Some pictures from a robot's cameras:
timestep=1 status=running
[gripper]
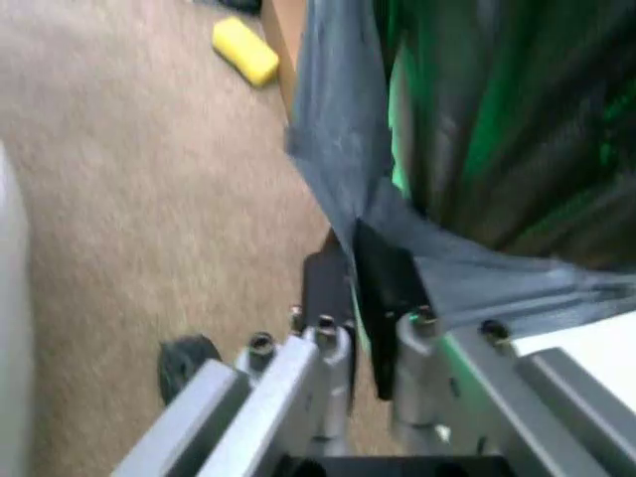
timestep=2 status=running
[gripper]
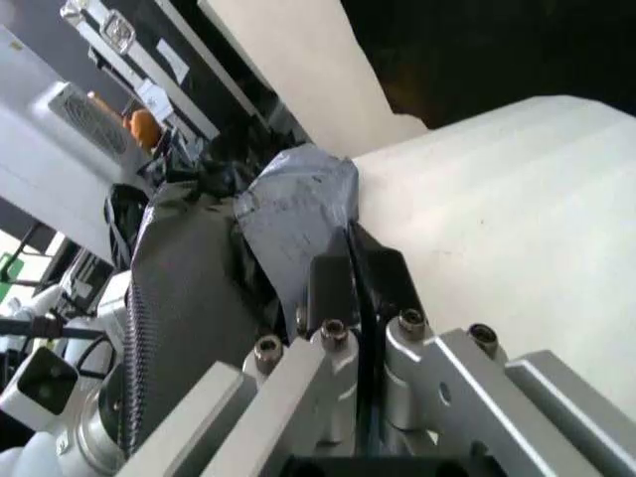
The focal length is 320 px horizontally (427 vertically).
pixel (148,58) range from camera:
1.01 meters
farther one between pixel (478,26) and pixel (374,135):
Pixel (374,135)
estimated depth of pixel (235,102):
1.17 meters
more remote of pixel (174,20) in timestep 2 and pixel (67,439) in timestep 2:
Pixel (174,20) in timestep 2
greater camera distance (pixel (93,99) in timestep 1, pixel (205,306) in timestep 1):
Pixel (93,99) in timestep 1
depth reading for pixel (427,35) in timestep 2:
0.36 meters
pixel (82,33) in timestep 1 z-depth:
0.46 meters
